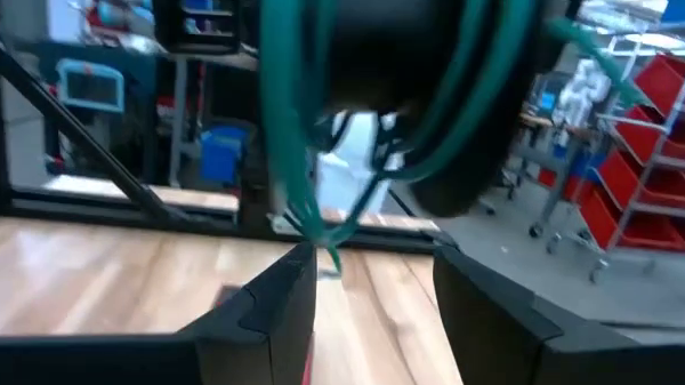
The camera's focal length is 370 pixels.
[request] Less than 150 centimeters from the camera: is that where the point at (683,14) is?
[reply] No
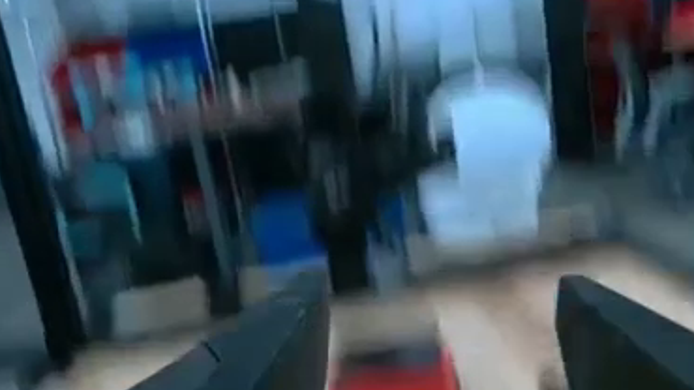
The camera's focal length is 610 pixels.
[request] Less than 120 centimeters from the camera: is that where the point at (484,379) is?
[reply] Yes
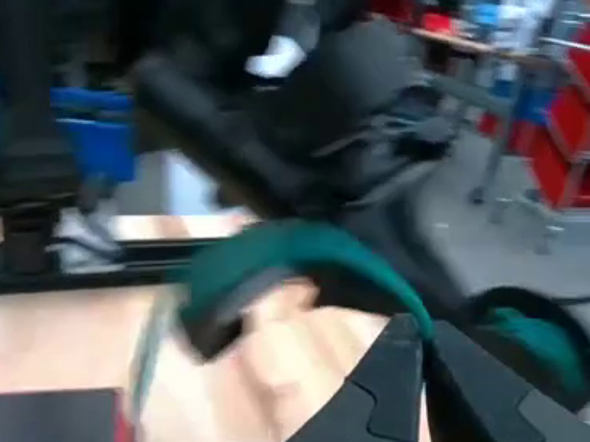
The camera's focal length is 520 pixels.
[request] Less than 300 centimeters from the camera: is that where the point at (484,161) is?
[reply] No
